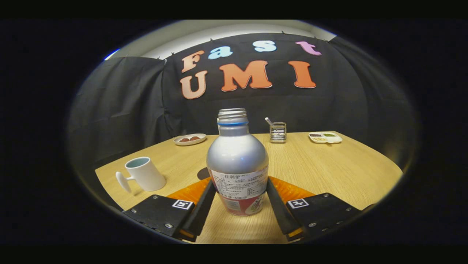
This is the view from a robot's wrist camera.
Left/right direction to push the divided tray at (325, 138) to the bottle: left.
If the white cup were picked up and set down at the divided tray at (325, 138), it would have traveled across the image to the right.
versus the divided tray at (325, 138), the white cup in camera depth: closer
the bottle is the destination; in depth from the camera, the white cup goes closer
